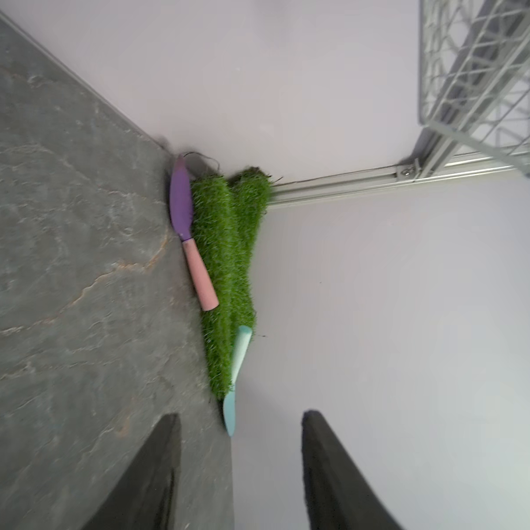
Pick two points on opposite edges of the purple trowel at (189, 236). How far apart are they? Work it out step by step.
True span ≈ 19.9 cm
Edge pixels: (173, 166), (206, 310)
Span in pixels = sqrt((206 - 173)^2 + (310 - 166)^2) = 148 px
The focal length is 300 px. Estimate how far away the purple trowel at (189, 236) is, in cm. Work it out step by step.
Distance from the camera = focal length * true span / span in pixels = 300 * 19.9 / 148 = 40.3 cm
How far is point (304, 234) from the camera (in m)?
0.632
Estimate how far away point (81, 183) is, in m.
0.265
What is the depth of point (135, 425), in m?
0.309
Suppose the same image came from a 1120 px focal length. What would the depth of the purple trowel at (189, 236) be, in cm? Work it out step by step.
Distance from the camera = focal length * true span / span in pixels = 1120 * 19.9 / 148 = 150.6 cm
